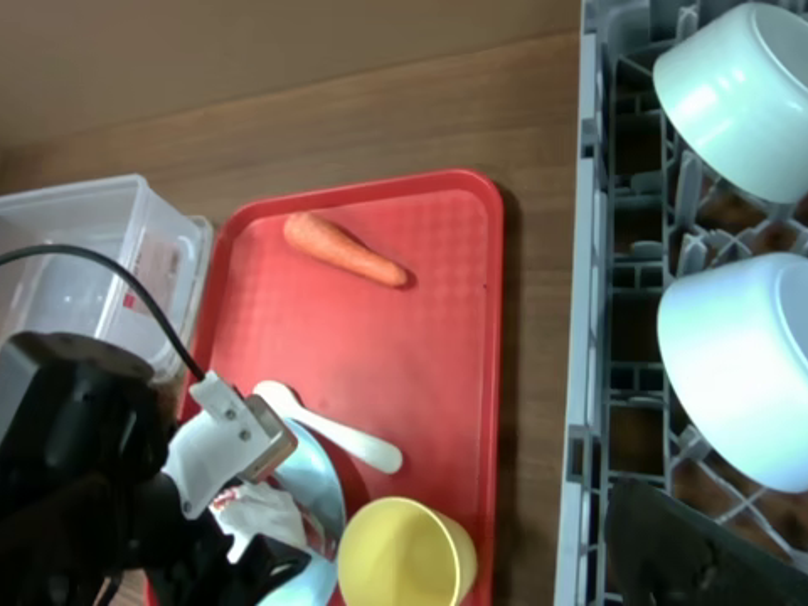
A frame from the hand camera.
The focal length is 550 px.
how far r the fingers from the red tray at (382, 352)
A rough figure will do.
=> About 36 cm.
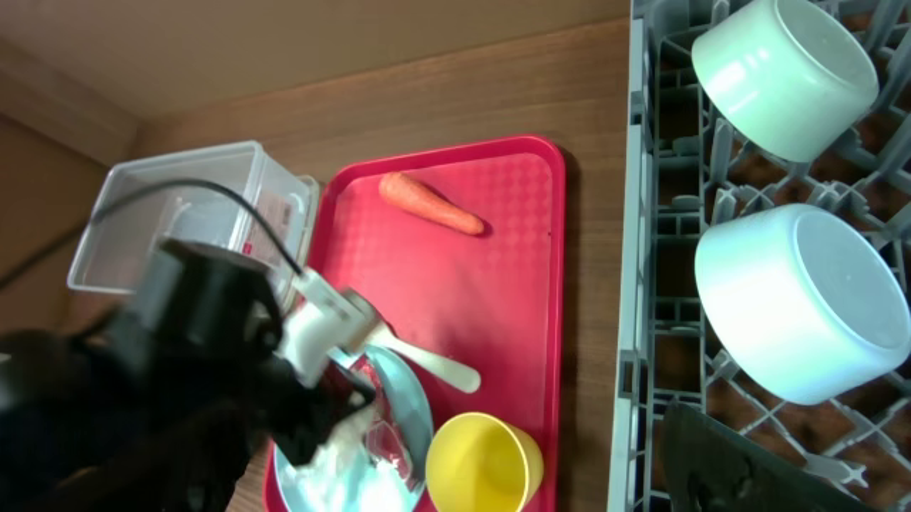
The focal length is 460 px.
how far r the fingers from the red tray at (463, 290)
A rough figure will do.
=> About 36 cm.
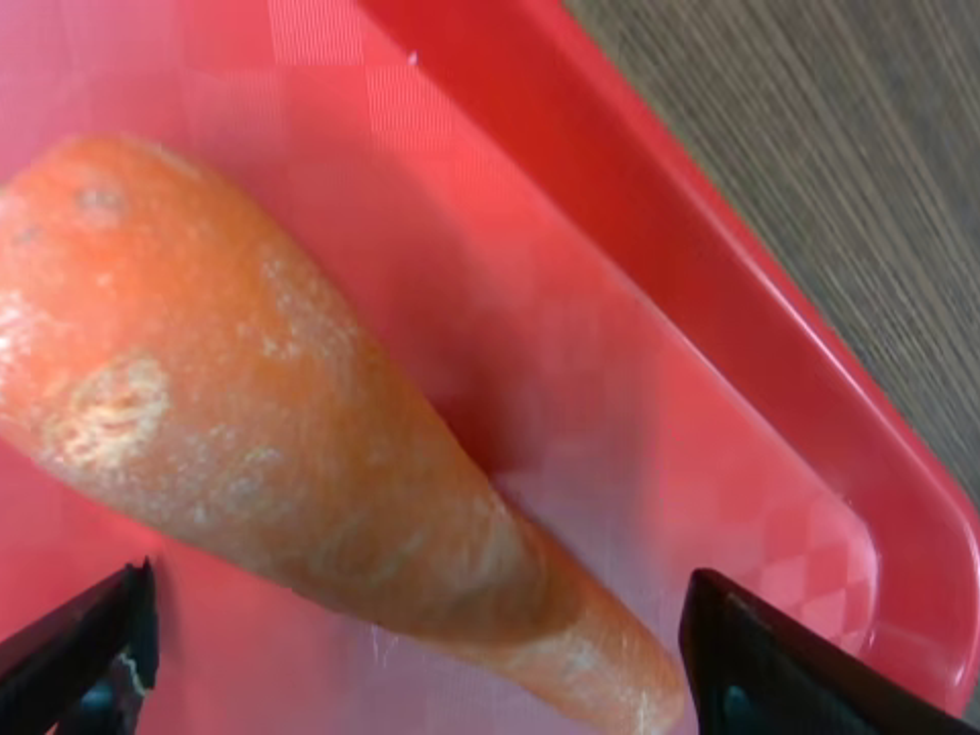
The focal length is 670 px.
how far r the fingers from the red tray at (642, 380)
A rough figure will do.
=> About 6 cm.
